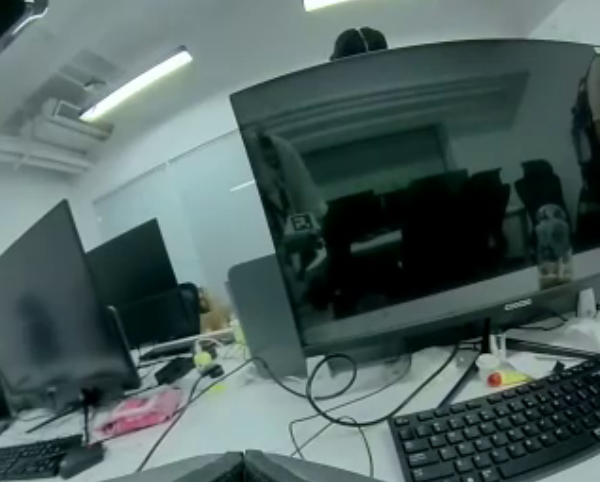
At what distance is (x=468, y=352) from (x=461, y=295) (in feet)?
0.471

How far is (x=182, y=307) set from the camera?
79.9 cm

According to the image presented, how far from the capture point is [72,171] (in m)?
3.090

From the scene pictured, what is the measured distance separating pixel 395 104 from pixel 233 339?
2.750 feet

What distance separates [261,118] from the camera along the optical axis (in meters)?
0.362

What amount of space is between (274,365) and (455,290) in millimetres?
342

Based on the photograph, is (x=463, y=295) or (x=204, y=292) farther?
(x=204, y=292)

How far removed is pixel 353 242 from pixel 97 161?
13.657 ft

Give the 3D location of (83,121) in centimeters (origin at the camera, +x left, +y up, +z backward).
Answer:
(244.0, 157.6, -282.1)

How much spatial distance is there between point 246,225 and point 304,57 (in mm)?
1958

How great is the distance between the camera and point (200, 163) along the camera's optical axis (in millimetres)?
3181

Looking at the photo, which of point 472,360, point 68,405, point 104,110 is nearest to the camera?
point 472,360

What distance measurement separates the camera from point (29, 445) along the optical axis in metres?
0.325

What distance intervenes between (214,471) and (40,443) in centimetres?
66.1

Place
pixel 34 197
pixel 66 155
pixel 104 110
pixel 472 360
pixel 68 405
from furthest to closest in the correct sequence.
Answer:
1. pixel 66 155
2. pixel 34 197
3. pixel 104 110
4. pixel 68 405
5. pixel 472 360

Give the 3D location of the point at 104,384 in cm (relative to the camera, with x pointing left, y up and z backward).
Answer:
(38.0, -26.9, -42.4)

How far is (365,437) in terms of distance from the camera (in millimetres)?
300

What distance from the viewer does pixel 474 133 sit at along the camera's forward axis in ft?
1.153

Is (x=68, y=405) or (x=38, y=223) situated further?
(x=68, y=405)

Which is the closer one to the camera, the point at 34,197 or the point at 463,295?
the point at 463,295

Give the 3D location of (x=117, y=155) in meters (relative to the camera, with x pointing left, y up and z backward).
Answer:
(2.262, 1.215, -3.275)

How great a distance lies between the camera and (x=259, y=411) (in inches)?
16.55

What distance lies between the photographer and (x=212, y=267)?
3.166 metres
